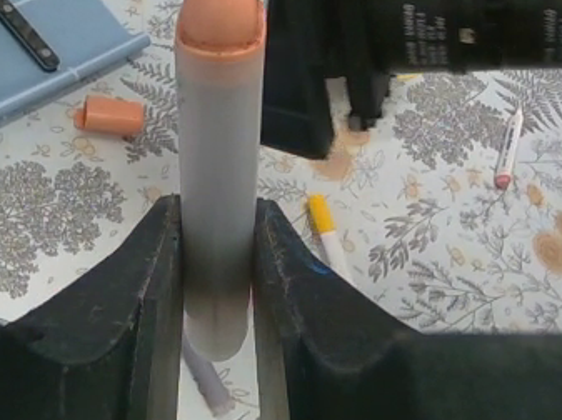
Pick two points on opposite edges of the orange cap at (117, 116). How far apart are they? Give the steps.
Physical size ≈ 4.3 cm
Edges: (80, 110), (144, 122)
Apparent size = √((144 − 80)² + (122 − 110)²) = 65 px
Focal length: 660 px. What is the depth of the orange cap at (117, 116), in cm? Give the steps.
Depth = focal length × physical size ÷ apparent size = 660 × 4.3 ÷ 65 = 43.7 cm
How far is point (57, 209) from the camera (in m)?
0.41
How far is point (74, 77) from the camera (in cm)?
44.8
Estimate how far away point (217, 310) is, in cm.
13.1
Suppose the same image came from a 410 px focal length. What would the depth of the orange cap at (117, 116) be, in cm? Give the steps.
Depth = focal length × physical size ÷ apparent size = 410 × 4.3 ÷ 65 = 27.1 cm
